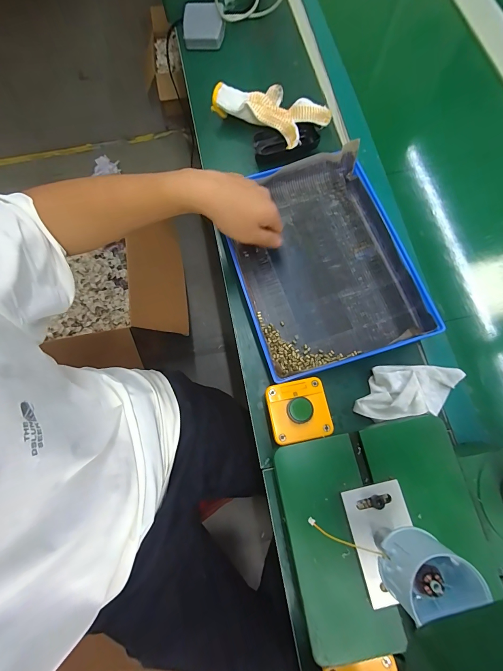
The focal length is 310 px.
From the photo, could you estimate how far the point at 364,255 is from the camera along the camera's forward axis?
1.526 feet

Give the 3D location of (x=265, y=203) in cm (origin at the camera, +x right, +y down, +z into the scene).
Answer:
(1.7, -16.3, 37.8)

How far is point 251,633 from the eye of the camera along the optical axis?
48.9cm

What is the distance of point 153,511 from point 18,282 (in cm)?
34.5

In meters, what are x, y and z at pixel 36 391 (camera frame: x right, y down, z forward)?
(-0.206, 0.054, 0.292)

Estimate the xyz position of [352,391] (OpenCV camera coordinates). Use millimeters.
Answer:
(135, 75, 409)

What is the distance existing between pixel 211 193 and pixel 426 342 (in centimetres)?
35.1

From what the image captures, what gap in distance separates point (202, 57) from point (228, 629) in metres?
1.074

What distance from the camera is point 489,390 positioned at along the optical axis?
1.365ft

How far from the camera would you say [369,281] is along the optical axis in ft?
1.479

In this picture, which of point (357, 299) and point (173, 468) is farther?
point (173, 468)

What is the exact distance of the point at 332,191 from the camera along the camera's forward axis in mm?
502

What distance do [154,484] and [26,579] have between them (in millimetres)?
196

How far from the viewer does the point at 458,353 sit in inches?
17.15

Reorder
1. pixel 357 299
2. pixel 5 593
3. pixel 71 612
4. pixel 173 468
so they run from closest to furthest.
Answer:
1. pixel 5 593
2. pixel 71 612
3. pixel 357 299
4. pixel 173 468

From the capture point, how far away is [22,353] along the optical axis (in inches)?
11.13

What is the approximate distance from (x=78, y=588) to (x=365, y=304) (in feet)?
1.601

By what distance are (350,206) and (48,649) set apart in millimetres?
642

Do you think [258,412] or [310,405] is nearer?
[310,405]

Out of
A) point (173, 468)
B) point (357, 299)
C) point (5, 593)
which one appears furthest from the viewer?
point (173, 468)

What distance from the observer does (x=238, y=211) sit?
366 millimetres

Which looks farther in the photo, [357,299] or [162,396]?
[162,396]

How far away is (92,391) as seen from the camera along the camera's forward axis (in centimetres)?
44.9
